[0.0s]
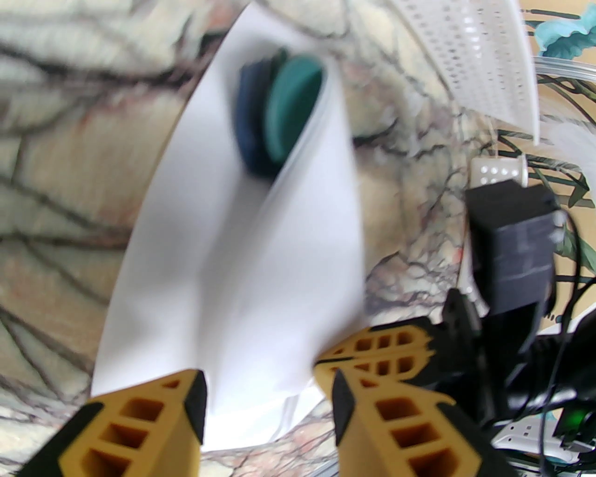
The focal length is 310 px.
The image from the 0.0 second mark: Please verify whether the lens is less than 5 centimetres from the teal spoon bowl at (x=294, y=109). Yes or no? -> no
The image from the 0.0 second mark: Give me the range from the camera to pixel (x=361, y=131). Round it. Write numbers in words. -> seventeen centimetres
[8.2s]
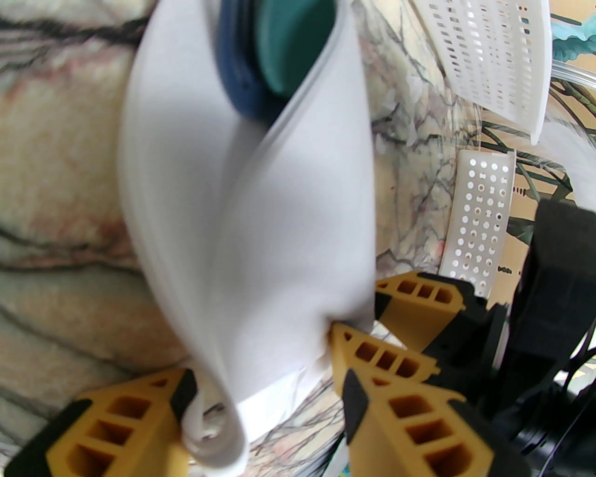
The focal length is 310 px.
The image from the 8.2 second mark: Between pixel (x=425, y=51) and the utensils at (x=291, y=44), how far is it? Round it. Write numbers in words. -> nineteen centimetres
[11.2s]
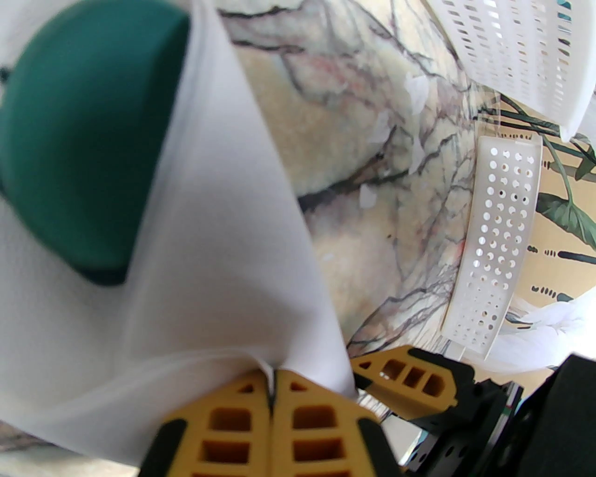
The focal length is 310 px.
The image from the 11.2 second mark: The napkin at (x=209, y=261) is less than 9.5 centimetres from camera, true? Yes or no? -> yes
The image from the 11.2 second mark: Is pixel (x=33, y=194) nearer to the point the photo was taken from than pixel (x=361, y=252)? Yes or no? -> yes
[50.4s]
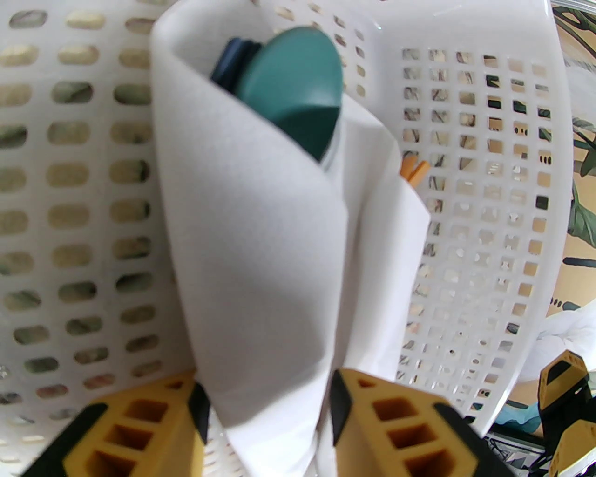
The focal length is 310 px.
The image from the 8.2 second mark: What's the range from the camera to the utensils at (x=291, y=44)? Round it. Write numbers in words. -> eight centimetres
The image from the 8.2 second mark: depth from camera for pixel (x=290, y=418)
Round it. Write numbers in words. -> sixteen centimetres
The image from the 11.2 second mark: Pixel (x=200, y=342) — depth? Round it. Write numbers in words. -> seven centimetres
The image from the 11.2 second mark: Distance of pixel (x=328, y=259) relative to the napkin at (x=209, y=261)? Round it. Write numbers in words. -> six centimetres
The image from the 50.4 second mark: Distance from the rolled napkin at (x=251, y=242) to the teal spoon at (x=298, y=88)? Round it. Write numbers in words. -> three centimetres
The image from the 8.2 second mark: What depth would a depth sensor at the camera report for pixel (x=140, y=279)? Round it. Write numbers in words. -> eight centimetres
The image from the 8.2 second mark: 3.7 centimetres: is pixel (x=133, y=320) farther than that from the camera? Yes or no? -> yes
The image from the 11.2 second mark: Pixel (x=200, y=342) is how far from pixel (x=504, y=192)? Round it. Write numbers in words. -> thirty-four centimetres
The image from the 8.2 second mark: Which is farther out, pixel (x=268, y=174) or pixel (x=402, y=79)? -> pixel (x=402, y=79)
